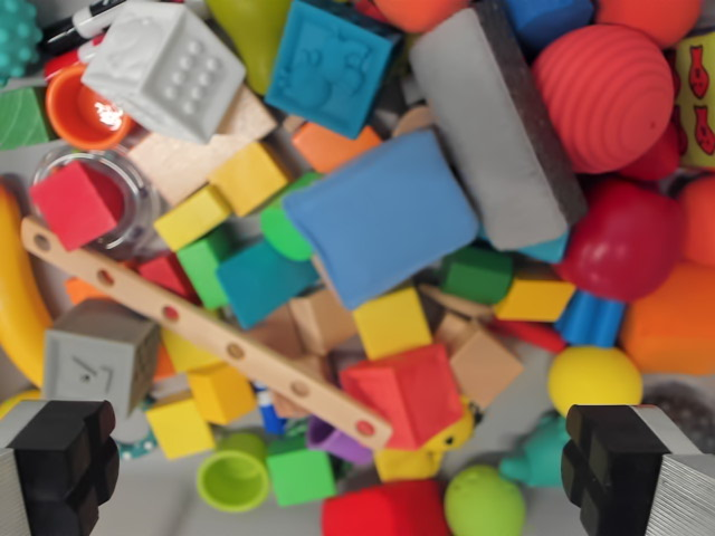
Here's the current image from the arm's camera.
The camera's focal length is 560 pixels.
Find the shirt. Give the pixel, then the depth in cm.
not in frame
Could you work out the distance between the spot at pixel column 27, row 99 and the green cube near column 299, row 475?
around 32.2 centimeters
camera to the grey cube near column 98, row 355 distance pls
around 36.1 centimeters
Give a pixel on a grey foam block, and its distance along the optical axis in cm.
column 492, row 122, 30.5 centimeters
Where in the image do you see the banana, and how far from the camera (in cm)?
column 17, row 297, 40.1 centimeters
